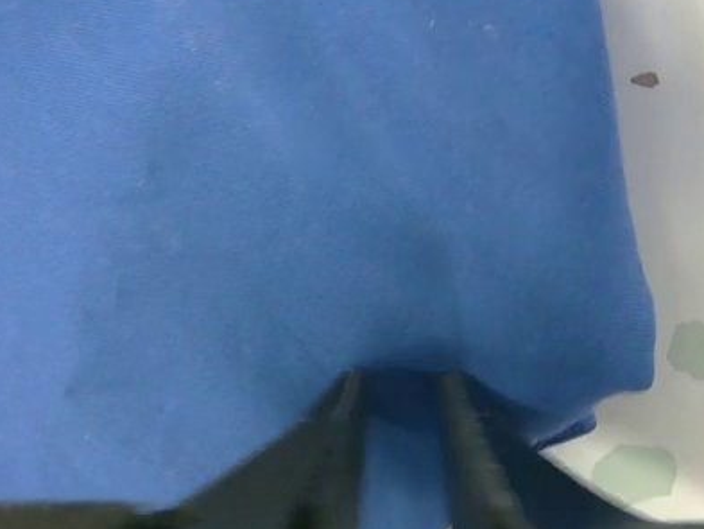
[request] The drape located at 217,167 to the spot at 266,327, how far, in meters?
[reply] Measured in 3D, the distance from the drape located at 217,167 to the spot at 266,327 is 0.033 m.
[request] Is it the case that the spot at 120,185 is closer to the camera than the spot at 602,147? Return a boolean.
[reply] false
[request] Estimate the camera's range to the drape located at 217,167. Use meters.
[reply] The camera sees the drape located at 217,167 at a depth of 0.134 m.
[request] dist the spot at 380,390 to the spot at 6,277, in meters?
[reply] Measured in 3D, the distance from the spot at 380,390 to the spot at 6,277 is 0.082 m.
[request] Camera distance of the spot at 686,255, in meters?
[reply] The distance from the camera to the spot at 686,255 is 0.143 m.
[request] How far away does the spot at 348,182 sit from the point where this was shot, in meters?
[reply] From where the picture was taken, the spot at 348,182 is about 0.130 m away.
